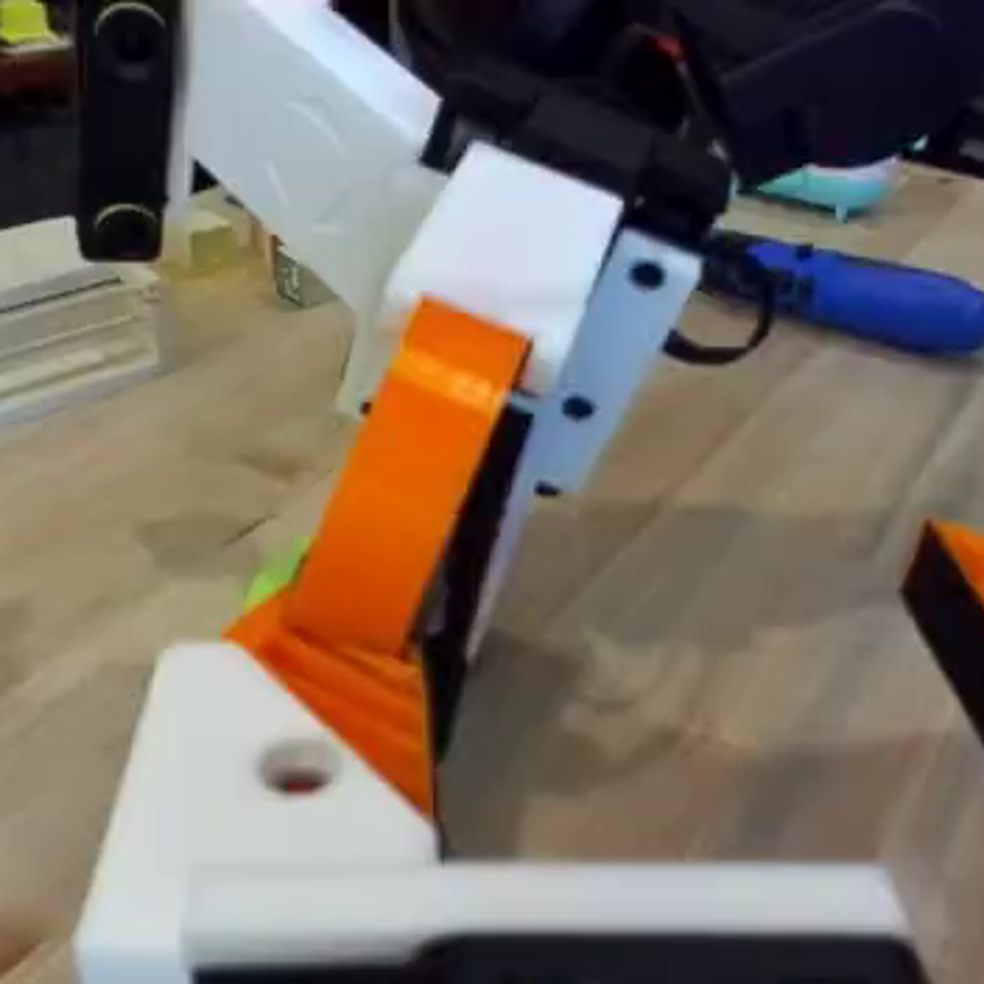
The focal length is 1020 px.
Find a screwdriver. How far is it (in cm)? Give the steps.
Location: (912, 308)
Opposite edges: (860, 337), (878, 260)
Apparent span = √((878 − 860)² + (337 − 260)²) = 79 px
Physical span ≈ 4.5 cm
Distance from the camera = focal length × physical span / apparent span = 1020 × 4.5 / 79 = 58.1 cm
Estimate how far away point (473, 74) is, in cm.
20.9
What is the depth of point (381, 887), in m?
0.092
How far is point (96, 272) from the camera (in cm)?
53.2
